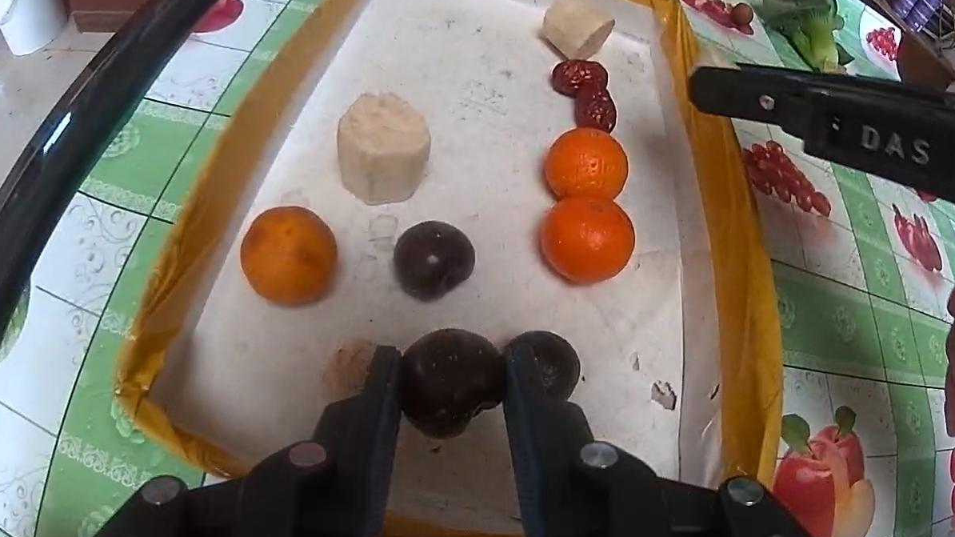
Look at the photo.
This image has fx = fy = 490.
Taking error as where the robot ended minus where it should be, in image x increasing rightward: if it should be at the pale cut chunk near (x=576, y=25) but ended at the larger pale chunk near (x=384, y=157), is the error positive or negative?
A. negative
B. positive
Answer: A. negative
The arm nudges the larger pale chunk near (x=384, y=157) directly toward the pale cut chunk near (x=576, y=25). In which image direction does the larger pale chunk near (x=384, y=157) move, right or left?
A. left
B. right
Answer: B. right
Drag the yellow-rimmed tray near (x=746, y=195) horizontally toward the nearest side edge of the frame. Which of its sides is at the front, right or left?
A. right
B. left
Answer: A. right
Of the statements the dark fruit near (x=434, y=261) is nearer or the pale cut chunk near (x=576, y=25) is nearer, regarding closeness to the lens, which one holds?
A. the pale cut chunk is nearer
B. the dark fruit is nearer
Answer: B. the dark fruit is nearer
